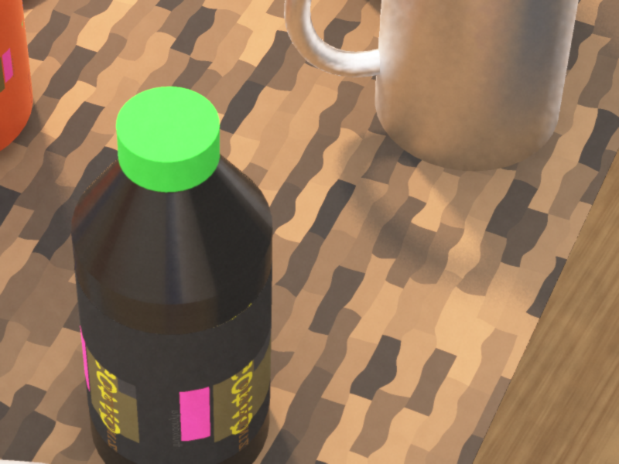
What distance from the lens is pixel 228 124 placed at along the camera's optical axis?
801mm

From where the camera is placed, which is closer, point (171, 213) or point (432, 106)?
point (171, 213)

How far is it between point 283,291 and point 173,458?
0.321ft

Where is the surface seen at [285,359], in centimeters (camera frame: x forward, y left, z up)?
(72.8, 0.8, -4.5)

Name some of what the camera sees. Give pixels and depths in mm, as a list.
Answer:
- bottle (174,291): 609 mm

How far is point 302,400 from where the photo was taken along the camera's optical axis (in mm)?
716

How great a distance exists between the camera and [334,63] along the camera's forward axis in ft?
2.575

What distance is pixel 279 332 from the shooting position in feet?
2.413

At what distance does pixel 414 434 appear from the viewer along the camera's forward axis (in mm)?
709

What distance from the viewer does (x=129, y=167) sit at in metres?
0.595

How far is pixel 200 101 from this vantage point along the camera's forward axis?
1.973 ft

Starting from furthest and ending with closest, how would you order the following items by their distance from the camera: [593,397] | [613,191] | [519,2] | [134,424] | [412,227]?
1. [613,191]
2. [593,397]
3. [412,227]
4. [519,2]
5. [134,424]

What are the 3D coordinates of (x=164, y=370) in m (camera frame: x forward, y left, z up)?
(0.636, 0.045, -0.043)

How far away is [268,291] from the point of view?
0.642 meters

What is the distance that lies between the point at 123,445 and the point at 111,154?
0.152 metres

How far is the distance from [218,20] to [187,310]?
25.0cm

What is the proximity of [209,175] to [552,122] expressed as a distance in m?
0.231

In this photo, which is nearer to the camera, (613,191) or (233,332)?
(233,332)
